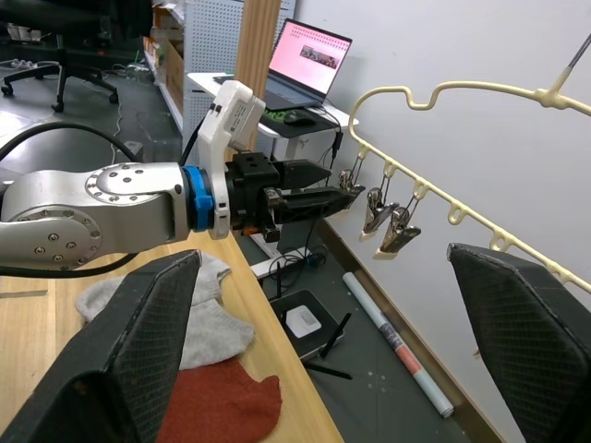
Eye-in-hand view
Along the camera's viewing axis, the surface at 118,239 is 24.2cm out.
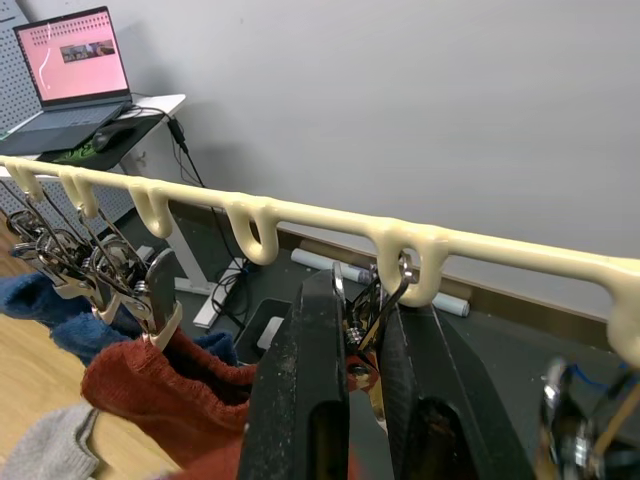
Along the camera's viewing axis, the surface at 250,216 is 9.4cm out.
